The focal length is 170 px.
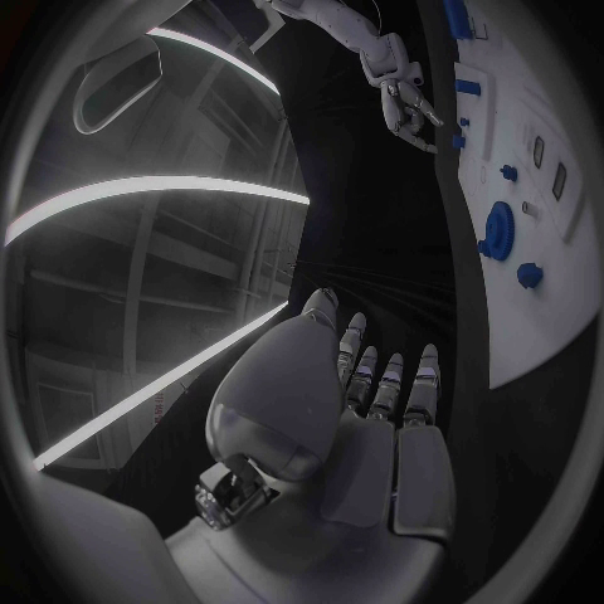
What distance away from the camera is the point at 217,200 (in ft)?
7.05

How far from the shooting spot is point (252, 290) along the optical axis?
2.31m

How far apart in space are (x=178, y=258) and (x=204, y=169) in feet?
3.55

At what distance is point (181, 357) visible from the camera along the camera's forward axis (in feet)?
6.98

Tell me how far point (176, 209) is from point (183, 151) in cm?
63.9

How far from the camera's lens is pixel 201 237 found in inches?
81.36

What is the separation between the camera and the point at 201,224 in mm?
2034

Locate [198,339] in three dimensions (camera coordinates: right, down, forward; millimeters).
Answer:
(-1607, 422, 2270)

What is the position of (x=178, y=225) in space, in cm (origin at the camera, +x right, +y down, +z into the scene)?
(-165.0, -82.1, 177.8)

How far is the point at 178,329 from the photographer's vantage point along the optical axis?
208.7 centimetres

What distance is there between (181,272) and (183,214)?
62.4cm

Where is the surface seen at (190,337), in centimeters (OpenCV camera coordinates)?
(-173.0, 40.9, 223.9)

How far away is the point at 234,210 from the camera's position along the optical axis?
2393mm

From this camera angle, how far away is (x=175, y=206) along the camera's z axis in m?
1.70

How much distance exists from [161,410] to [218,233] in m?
2.24

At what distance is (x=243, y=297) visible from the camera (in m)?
2.26

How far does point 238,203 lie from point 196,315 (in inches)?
60.38
